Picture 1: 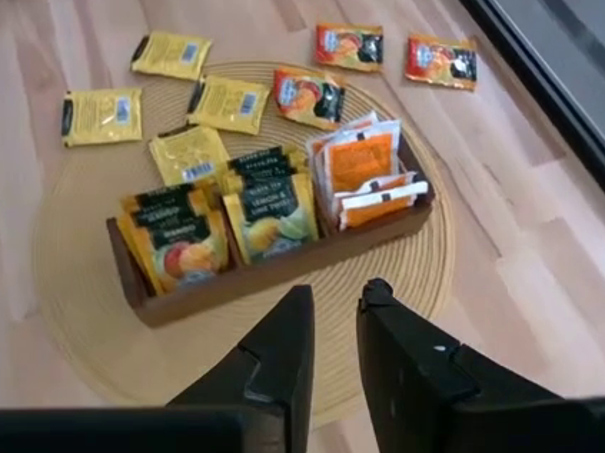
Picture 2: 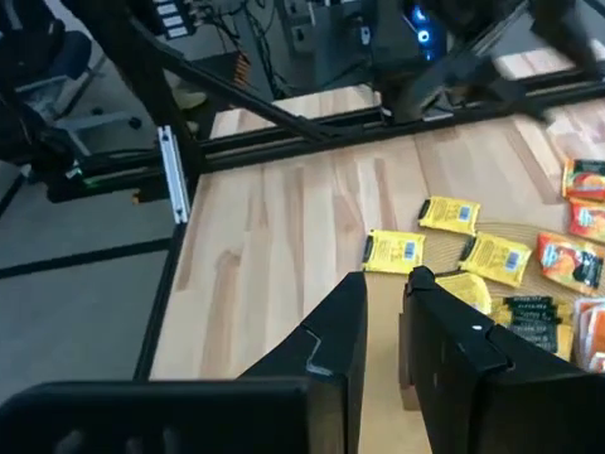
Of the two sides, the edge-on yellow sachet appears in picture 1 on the left.
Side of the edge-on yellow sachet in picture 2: right.
